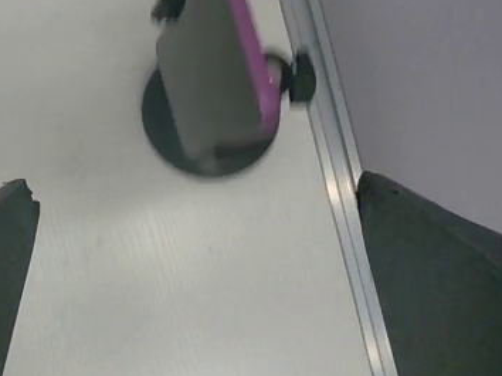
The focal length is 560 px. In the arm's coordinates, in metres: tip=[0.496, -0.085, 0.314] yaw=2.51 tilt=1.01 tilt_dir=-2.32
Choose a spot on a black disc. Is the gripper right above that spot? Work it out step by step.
Black disc: pixel (230, 161)
Spot straight below the gripper: (132, 182)
Offset right in the image ~ 0.079 m
Offset up in the image ~ 0.018 m
Image right, in the arm's axes = (cos(yaw), sin(yaw)) = (cos(2.51), sin(2.51)) = (-0.807, 0.590)
Image up, in the arm's axes = (-sin(yaw), cos(yaw)) = (-0.590, -0.807)
Move = offset right * image right + offset up * image up = 0.079 * (-0.807, 0.590) + 0.018 * (-0.590, -0.807) = (-0.074, 0.032) m
Goal = tip + move = (0.496, -0.085) + (-0.074, 0.032) = (0.422, -0.053) m
Length of the move = sqrt((-0.074)**2 + 0.032**2) = 0.081 m
Lined up (within 0.02 m)? 0.081 >= 0.02, so no
